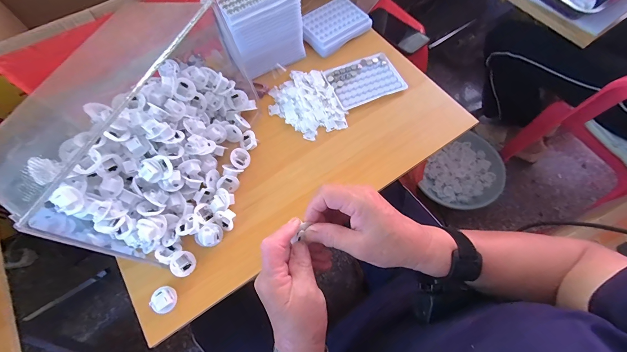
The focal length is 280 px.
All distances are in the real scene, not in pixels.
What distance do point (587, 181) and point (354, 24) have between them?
1.053 meters

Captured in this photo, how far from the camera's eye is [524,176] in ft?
3.343

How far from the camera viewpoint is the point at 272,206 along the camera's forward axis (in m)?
0.448

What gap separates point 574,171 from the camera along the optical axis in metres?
1.028

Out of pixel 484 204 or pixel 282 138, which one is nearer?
pixel 282 138

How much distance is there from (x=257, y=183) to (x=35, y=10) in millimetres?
504

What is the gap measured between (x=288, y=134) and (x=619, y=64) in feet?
2.817

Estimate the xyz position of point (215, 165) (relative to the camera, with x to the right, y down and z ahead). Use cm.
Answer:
(-15.2, -1.6, 44.0)

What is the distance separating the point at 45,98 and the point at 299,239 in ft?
1.145

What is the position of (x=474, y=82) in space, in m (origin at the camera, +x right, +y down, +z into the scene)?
(0.719, -0.420, 1.270)

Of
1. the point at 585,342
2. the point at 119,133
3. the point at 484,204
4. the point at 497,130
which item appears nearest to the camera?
the point at 585,342

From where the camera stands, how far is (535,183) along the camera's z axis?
101.0 centimetres

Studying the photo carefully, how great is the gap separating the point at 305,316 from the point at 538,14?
842 millimetres

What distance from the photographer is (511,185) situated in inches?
39.27

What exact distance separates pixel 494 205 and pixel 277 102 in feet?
2.884

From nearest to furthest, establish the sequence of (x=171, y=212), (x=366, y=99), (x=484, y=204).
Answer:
(x=171, y=212) < (x=366, y=99) < (x=484, y=204)

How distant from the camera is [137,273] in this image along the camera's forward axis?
393mm

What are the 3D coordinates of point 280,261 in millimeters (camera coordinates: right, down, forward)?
(-31, 81, 267)

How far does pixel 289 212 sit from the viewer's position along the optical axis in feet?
1.480

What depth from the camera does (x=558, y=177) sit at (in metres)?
1.021

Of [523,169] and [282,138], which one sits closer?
[282,138]

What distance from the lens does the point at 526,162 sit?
1.009 m

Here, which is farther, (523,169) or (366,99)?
(523,169)
